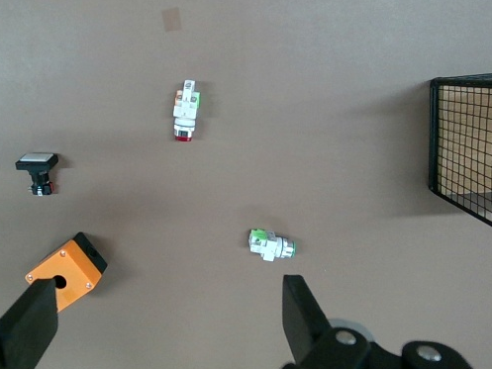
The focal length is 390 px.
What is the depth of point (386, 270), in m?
0.567
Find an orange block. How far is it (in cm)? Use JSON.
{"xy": [75, 265], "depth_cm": 53.0}
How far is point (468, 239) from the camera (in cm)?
54.8
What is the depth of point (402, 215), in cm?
55.0
